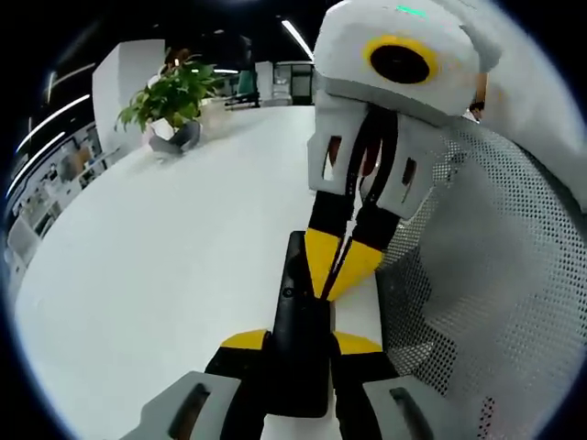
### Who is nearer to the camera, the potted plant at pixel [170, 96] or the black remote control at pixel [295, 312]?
The black remote control.

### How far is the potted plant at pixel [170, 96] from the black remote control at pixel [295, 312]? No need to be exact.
~65 centimetres

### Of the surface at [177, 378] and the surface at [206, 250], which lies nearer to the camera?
The nearer one is the surface at [177, 378].

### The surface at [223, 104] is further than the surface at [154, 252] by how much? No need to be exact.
That's about 29 centimetres.

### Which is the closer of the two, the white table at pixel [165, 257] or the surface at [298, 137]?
The white table at pixel [165, 257] is closest.

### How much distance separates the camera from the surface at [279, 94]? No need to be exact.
405 centimetres or so.

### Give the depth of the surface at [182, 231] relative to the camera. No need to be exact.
I'd say 21 centimetres.

